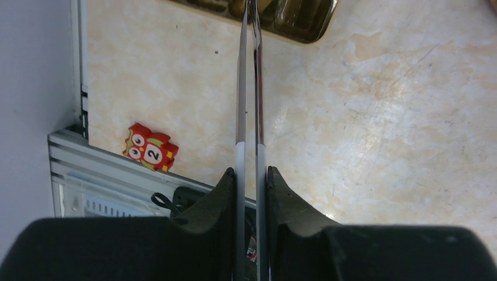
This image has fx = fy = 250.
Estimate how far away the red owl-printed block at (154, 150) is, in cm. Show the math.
Real span ≈ 6.9 cm
Edge pixels: (127, 139), (173, 158)
Span in the image = √((173 − 127)² + (158 − 139)²) = 50 px
Depth = focal length × real span ÷ span in the image = 250 × 6.9 ÷ 50 = 34.5 cm
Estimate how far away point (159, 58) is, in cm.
31.0
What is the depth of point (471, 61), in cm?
26.0
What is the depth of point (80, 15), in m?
0.337
